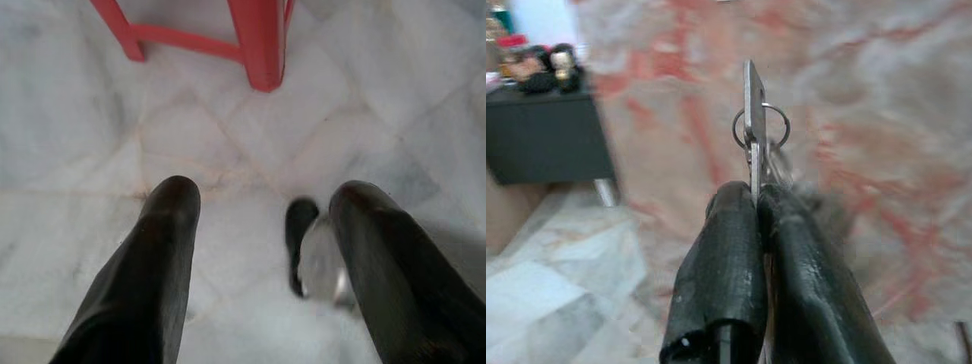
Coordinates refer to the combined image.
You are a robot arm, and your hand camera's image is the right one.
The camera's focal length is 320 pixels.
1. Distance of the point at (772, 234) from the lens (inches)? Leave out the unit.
2.8
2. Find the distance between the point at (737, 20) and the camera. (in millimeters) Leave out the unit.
349
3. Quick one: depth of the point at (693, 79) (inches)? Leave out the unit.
15.1
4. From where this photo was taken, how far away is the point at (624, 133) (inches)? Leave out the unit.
16.4
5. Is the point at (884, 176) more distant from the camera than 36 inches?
no
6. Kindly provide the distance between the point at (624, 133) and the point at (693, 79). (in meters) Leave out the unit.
0.118
